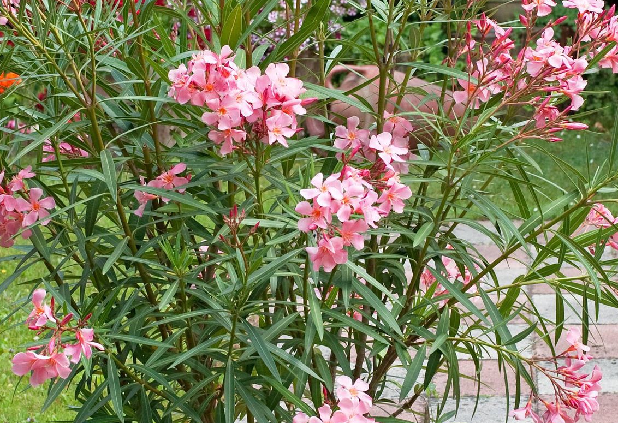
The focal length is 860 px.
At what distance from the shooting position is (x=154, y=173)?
155cm

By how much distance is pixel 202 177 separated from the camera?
1.46 metres

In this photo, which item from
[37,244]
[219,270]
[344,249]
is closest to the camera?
[344,249]

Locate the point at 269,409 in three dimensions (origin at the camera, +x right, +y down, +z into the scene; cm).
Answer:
(-7, 34, 148)

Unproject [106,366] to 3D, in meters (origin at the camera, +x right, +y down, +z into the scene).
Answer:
(-0.36, 0.27, 1.51)

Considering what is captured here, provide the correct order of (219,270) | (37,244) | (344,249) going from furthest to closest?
(219,270)
(37,244)
(344,249)

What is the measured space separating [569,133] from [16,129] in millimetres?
6014

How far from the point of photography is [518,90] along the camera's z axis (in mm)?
1420

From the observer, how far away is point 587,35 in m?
1.42

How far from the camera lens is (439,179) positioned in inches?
57.9

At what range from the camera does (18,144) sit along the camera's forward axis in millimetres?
1468

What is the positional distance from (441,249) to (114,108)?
0.64 m

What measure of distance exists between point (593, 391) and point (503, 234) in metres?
0.31

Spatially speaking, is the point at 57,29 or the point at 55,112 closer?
the point at 57,29

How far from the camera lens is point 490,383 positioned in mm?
3092

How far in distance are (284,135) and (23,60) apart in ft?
1.95

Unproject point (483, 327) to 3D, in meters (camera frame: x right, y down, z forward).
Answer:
(0.32, 0.22, 1.59)

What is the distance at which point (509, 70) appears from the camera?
4.75 ft

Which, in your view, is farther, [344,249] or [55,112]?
[55,112]

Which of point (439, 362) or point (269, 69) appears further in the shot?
point (439, 362)

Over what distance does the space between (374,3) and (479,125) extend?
12.9 inches

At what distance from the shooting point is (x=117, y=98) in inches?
49.1

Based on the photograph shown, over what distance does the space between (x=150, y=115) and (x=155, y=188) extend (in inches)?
4.8
